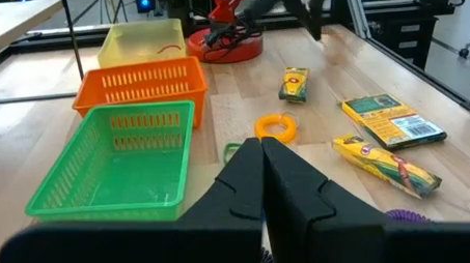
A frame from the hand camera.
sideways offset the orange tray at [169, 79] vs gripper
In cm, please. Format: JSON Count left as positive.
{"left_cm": 9.9}

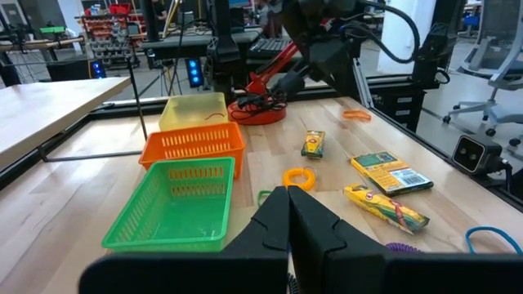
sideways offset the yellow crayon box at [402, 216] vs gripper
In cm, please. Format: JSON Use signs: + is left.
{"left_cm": -14.4}

